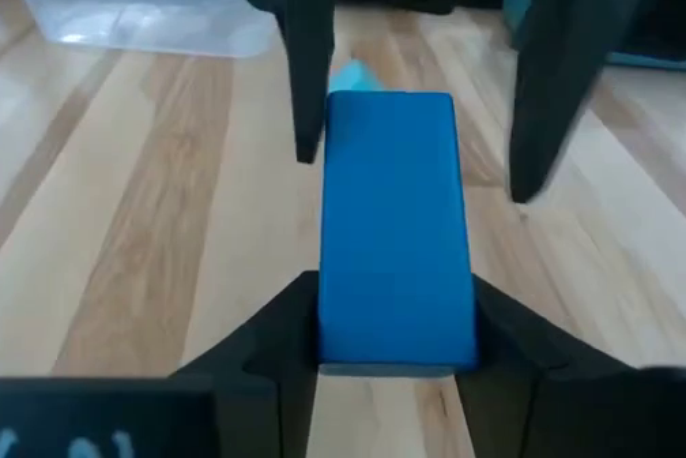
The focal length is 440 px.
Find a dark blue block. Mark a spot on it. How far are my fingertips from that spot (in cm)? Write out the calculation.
Where the fingertips would meet: pixel (379, 292), depth ≈ 10.9 cm
Dark blue block: pixel (398, 289), depth ≈ 8.4 cm
Forward = object depth - fingertip depth = 8.4 - 10.9 = -2.5 cm
Right of the fingertips ≈ 0.1 cm
Down from the fingertips ≈ -0.5 cm
Total distance = √(forward² + right² + down²) = √((-2.5)² + 0.1² + (-0.5)²) = 2.6 cm
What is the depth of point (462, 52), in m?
0.39
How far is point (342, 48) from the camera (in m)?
0.38
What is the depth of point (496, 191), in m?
0.25
